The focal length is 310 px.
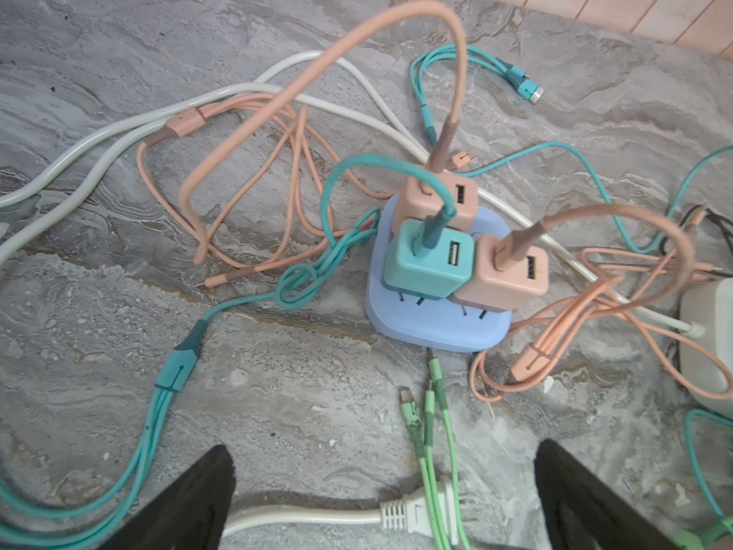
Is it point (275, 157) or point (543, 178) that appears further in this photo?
point (543, 178)

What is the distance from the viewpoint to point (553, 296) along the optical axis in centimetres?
24.0

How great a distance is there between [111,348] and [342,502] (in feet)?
0.544

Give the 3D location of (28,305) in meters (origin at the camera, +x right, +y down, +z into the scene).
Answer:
(-0.204, 0.017, 0.198)

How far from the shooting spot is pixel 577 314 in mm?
170

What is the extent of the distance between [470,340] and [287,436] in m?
0.126

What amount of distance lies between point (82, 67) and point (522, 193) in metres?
0.363

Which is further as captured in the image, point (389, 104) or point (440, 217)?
point (389, 104)

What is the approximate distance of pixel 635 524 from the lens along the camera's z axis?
0.058m

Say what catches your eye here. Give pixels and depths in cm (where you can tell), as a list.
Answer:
- blue socket (438, 328): 19.0 cm
- teal plug (427, 261): 15.1 cm
- white cord plug (418, 517)

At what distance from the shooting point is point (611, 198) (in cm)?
27.4

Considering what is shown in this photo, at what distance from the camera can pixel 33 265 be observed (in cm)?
20.5

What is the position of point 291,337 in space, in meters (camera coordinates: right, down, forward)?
(-0.049, 0.039, 0.209)

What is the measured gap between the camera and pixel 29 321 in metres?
0.196

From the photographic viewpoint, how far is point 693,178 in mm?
295

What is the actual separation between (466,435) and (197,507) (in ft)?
0.570

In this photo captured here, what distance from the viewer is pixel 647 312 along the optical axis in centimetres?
22.8

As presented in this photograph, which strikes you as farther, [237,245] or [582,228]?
[582,228]
